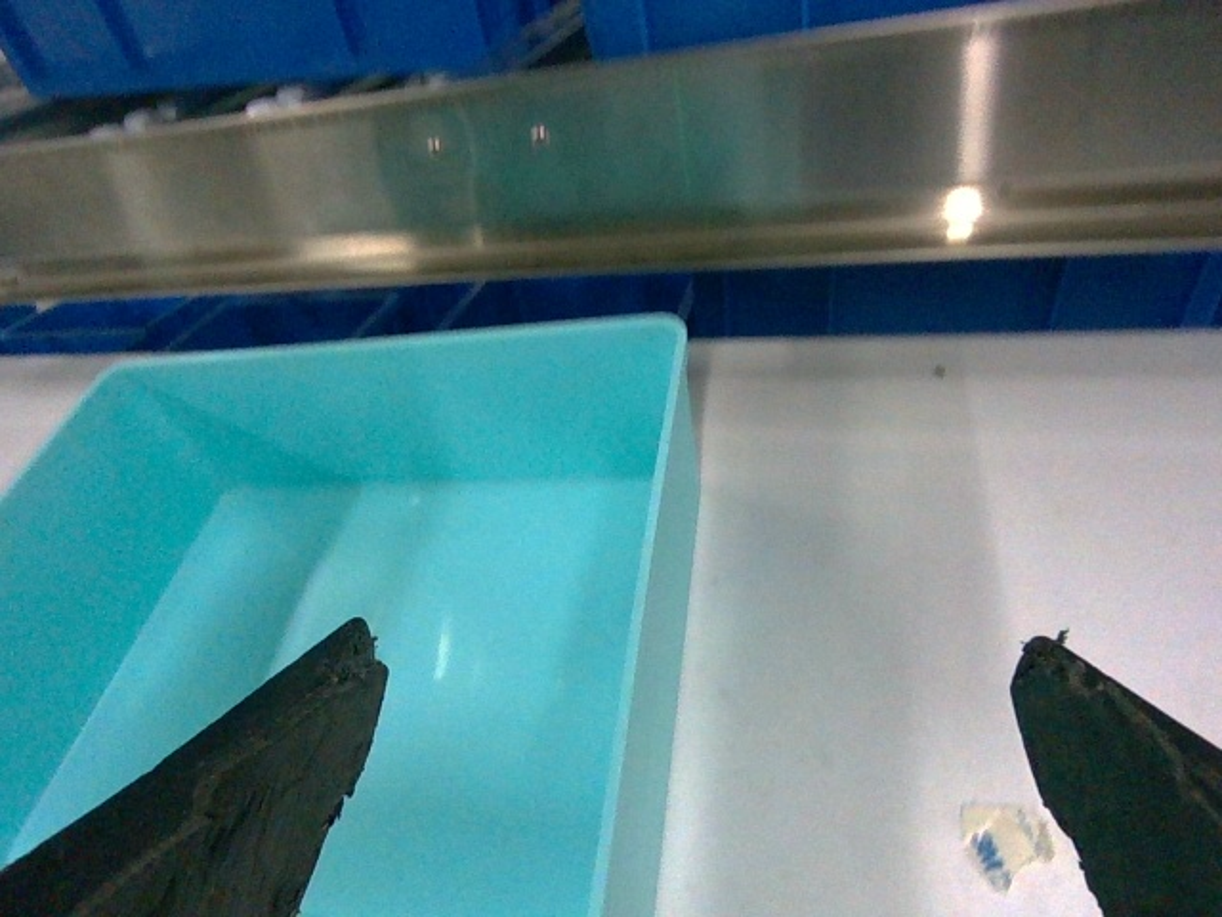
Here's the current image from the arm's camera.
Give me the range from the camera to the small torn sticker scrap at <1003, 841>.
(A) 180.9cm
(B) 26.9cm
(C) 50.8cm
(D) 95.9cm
B
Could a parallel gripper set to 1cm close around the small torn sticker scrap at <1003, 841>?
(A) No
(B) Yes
A
